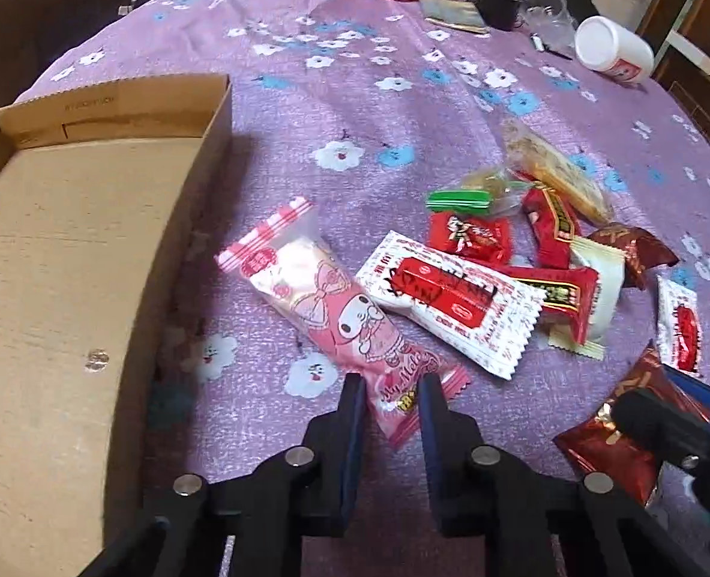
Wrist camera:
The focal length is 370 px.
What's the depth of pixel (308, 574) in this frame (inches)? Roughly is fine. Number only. 4
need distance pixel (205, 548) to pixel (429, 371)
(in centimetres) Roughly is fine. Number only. 9
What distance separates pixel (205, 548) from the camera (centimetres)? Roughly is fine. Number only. 6
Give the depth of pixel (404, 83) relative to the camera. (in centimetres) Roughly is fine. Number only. 24
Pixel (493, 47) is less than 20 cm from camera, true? Nope
